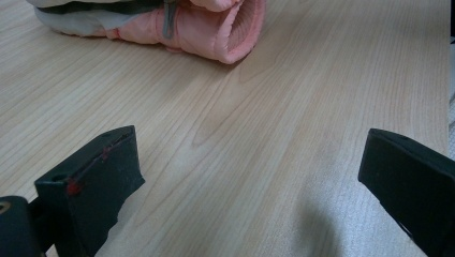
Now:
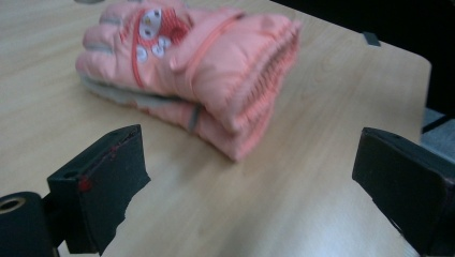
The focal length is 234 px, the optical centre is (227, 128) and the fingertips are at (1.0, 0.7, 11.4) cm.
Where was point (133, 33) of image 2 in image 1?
out of view
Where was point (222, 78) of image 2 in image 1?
out of view
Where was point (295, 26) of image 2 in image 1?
out of view
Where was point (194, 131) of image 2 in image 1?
[174, 41]
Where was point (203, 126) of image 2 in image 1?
[181, 28]
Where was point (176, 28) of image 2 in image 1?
out of view
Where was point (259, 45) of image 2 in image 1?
out of view
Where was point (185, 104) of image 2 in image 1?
[158, 7]
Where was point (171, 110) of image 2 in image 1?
[142, 21]
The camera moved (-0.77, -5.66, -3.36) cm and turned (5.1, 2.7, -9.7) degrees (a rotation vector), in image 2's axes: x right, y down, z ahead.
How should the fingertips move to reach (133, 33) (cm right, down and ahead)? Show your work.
Same point in image 1: out of view, so can't triangulate
Depth: about 19.9 cm
Right of the camera: about -8.1 cm
Down from the camera: about -8.2 cm
Offset = (right, down, depth) - fingertips = (-8.1, -8.2, 19.9) - (1.0, 0.7, 11.4) = (-9.1, -8.9, 8.5) cm
Is that point where the fingertips would close? no
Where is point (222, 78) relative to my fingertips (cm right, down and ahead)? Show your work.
Same point in image 1: out of view, so can't triangulate
Depth: about 16.1 cm
Right of the camera = (x - centre x) * depth / focal length = (222 - 227) * 16.1 / 234 = -0.3 cm
Down from the camera = (y - centre y) * depth / focal length = (78 - 128) * 16.1 / 234 = -3.4 cm
Offset = (right, down, depth) - fingertips = (-0.3, -3.4, 16.1) - (1.0, 0.7, 11.4) = (-1.3, -4.1, 4.7) cm
Is that point where the fingertips would close? no
